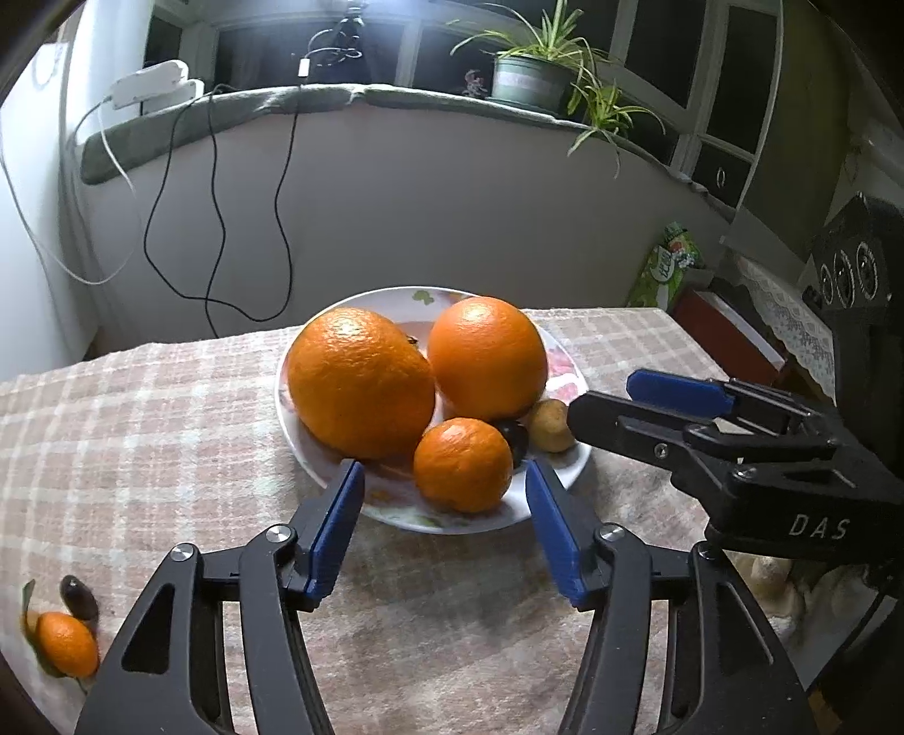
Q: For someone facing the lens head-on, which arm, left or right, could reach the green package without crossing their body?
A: left
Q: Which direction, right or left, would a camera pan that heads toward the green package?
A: right
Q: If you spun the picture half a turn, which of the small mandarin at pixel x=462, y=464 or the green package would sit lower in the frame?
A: the green package
